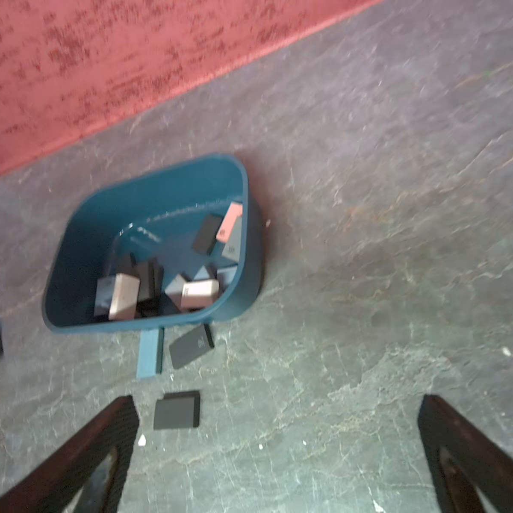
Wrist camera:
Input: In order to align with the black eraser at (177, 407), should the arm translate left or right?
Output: left
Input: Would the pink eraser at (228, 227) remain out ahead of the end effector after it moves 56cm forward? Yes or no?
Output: no
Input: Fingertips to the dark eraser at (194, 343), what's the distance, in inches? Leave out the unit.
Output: 8.5
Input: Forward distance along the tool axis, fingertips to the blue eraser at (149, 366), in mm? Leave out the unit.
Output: 155
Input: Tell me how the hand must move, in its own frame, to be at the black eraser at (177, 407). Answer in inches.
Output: left 3.7 / down 6.2 / forward 4.7
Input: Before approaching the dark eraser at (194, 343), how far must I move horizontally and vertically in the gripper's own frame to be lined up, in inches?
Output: left 3.3 / down 4.7
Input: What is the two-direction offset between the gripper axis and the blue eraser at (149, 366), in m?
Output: left 0.135 / down 0.146
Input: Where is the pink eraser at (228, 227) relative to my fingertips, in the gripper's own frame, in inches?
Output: left 2.2 / down 1.4 / forward 9.6
